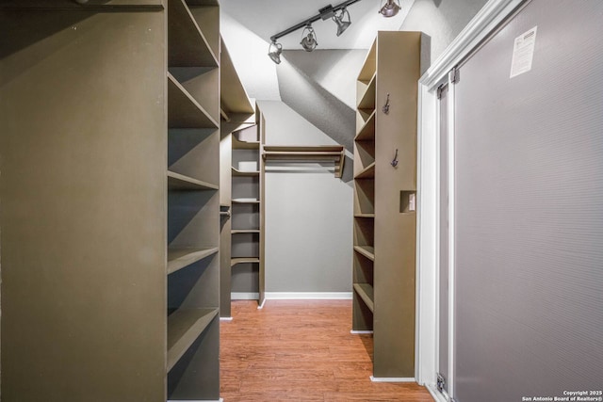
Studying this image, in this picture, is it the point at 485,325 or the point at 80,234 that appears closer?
the point at 80,234

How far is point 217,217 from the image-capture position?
5.13 ft

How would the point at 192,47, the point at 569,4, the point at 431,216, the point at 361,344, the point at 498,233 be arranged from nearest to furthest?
the point at 569,4 < the point at 498,233 < the point at 192,47 < the point at 431,216 < the point at 361,344

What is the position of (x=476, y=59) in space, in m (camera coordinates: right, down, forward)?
(0.85, -0.69, 1.31)

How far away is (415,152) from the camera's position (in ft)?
6.01

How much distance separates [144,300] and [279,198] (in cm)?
263

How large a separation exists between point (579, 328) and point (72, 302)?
63.5 inches

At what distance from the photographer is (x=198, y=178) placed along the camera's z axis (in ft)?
5.01

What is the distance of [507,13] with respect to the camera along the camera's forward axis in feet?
3.53

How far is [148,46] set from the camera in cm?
94

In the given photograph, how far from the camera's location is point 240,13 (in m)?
2.06

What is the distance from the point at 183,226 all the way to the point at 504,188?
1591 millimetres

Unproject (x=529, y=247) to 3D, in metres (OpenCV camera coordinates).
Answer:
(0.84, 0.17, 1.00)

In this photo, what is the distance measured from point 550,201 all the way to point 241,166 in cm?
308

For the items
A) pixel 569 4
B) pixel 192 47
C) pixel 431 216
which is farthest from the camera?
pixel 431 216

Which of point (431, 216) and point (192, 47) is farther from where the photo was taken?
point (431, 216)

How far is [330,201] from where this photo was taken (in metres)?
3.51

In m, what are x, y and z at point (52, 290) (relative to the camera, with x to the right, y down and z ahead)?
(-0.84, 0.30, 0.91)

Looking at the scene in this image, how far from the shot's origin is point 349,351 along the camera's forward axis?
2215 mm

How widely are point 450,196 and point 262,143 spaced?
222cm

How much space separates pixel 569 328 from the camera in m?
0.83

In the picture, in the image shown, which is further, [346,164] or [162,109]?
[346,164]

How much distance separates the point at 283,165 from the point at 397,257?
207 cm
